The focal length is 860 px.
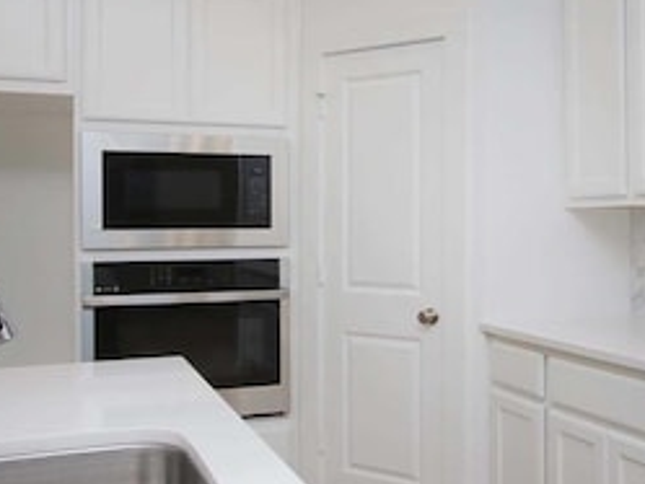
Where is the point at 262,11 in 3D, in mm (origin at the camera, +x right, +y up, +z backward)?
(-240, 1001, -3824)

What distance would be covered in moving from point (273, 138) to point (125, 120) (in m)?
0.59

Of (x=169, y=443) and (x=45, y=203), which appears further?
(x=45, y=203)

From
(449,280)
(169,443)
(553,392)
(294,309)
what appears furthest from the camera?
(294,309)

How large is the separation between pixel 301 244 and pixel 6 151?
1.47m

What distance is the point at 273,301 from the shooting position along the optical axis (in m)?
3.80

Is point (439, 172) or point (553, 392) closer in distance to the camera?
point (553, 392)

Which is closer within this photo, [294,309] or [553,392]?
[553,392]

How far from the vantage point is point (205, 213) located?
3.74 meters

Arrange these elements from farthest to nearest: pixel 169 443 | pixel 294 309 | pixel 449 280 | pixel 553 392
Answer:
pixel 294 309 > pixel 449 280 > pixel 553 392 > pixel 169 443

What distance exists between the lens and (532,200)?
10.5 ft

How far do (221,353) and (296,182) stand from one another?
31.0 inches

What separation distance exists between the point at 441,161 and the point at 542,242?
50 cm

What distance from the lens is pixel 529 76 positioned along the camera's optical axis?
126 inches

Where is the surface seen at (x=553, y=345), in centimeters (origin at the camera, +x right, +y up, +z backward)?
(74, -33, -268)

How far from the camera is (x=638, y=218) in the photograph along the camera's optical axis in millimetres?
3265

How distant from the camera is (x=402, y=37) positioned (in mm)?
3374

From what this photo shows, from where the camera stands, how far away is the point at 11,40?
3598 mm

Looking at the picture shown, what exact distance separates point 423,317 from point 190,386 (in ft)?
4.52

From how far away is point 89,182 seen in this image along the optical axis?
11.9 ft

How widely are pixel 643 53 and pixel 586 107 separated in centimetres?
38

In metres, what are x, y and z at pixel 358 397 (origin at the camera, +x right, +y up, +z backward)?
(0.16, -0.64, -3.60)

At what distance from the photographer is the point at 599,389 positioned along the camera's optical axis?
245 cm
